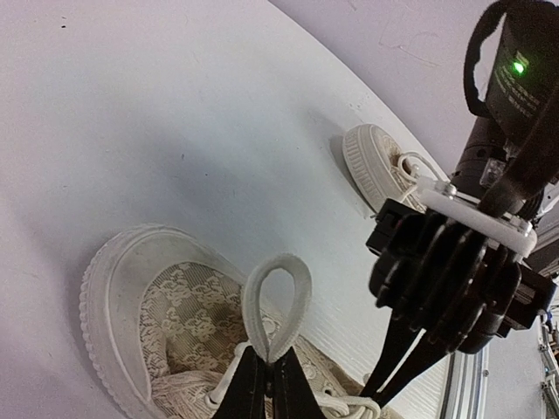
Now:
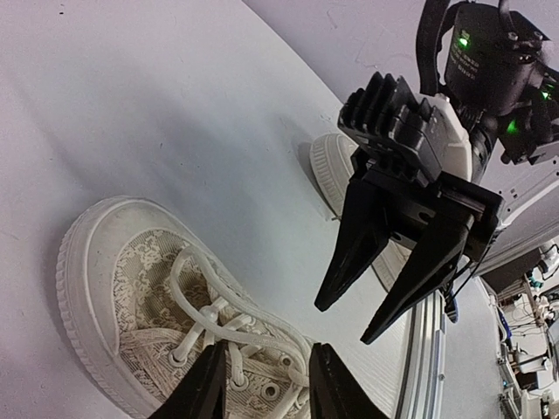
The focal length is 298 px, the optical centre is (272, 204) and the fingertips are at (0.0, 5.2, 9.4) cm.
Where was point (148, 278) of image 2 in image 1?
[177, 315]
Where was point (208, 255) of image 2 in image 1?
[241, 283]
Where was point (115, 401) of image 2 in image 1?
out of view
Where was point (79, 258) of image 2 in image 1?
[100, 305]
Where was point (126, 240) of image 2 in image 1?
[149, 279]
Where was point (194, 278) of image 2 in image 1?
[228, 308]
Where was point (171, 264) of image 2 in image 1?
[202, 296]
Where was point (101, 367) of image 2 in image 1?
[135, 411]
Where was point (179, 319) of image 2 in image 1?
[214, 353]
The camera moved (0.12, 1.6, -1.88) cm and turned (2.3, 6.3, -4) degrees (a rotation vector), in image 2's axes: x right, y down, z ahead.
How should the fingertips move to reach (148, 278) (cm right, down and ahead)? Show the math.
In image 1: (177, 315)
Lens distortion: significant, but it mostly cancels in the depth
Without the rotation = (177, 315) rotated by (-2.3, -6.3, 4) degrees = (129, 326)
Shift in y = 326 - 278 = 48 px
Pixels from centre = 326 - 204 = 122 px
Depth = (focal length · move down - pixels from centre · move ahead) / shift = (298 · 1.6 - 122 · (-1.88)) / 48 = (476.8 - (-229.36)) / 48 = 706.16 / 48 = 14.7 cm
Right of the camera ≈ -6.7 cm
Down from the camera ≈ 4.0 cm
From the fingertips = (right, down, depth) - fingertips = (-6.7, 4.0, 14.7) - (0.0, 5.2, 9.4) = (-6.7, -1.2, 5.3) cm
Would the fingertips close on that exact spot? no
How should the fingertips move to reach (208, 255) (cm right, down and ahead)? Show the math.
In image 1: (241, 283)
Lens distortion: small
Without the rotation = (241, 283) rotated by (-2.3, -6.3, 4) degrees = (201, 294)
Shift in y = 294 - 255 = 39 px
Pixels from centre = 294 - 204 = 90 px
Depth = (focal length · move down - pixels from centre · move ahead) / shift = (298 · 1.6 - 90 · (-1.88)) / 39 = (476.8 - (-169.2)) / 39 = 646 / 39 = 16.6 cm
Right of the camera = (x - centre x) · depth / focal length = (208 - 272) · 16.6 / 298 = -3.6 cm
Down from the camera = (y - centre y) · depth / focal length = (255 - 204) · 16.6 / 298 = 2.8 cm
From the fingertips = (right, down, depth) - fingertips = (-3.6, 2.8, 16.6) - (0.0, 5.2, 9.4) = (-3.6, -2.4, 7.2) cm
Would the fingertips close on that exact spot? no
